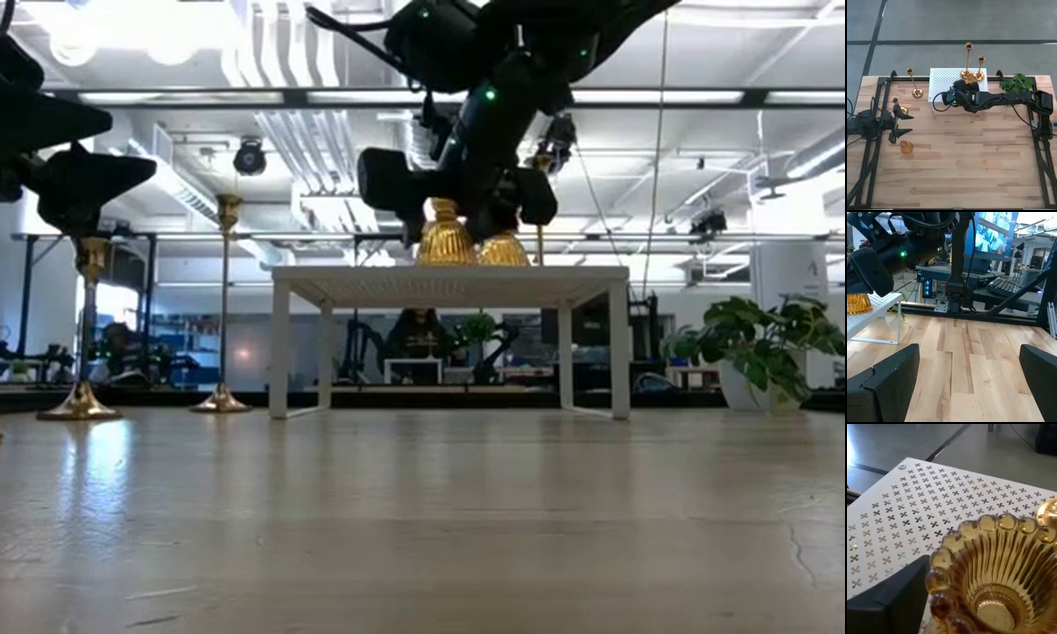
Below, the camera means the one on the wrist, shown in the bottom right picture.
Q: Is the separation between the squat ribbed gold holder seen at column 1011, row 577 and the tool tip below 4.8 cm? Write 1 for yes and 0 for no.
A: 1
